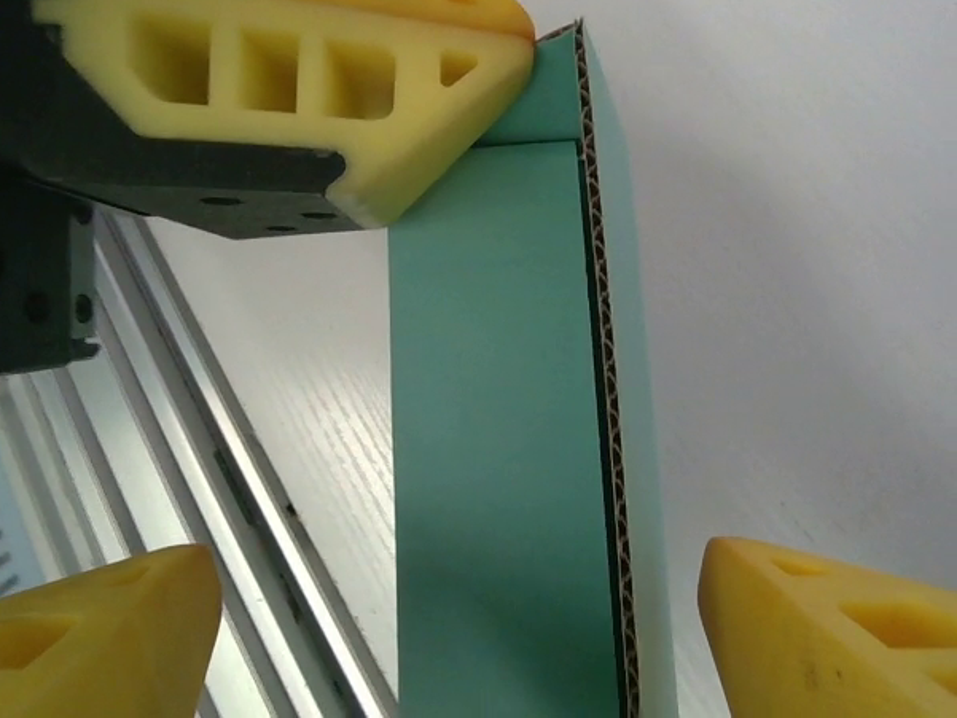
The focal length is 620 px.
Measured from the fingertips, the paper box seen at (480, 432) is 2.2 centimeters away.
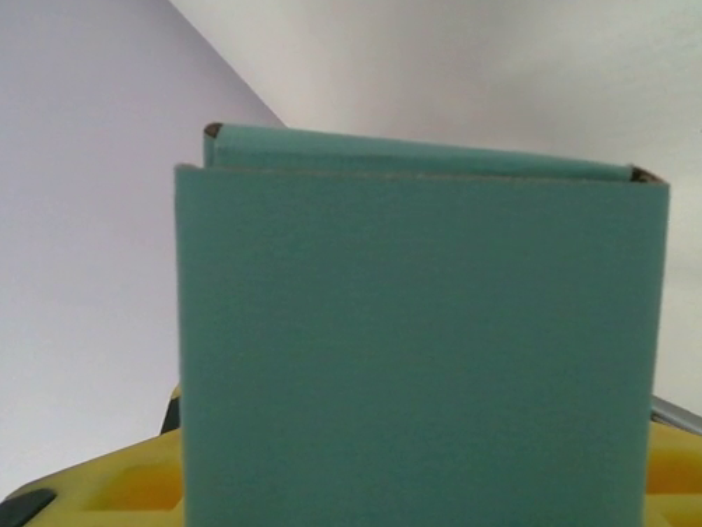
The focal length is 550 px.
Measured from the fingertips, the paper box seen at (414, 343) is 4.8 centimeters away.
